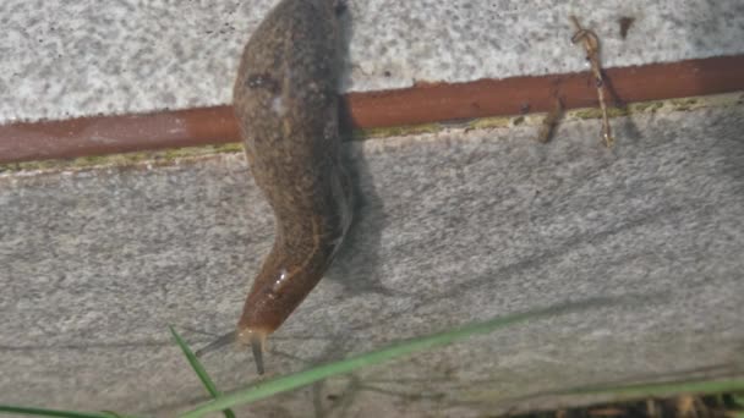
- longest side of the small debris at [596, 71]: 3 cm
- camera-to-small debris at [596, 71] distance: 21 cm
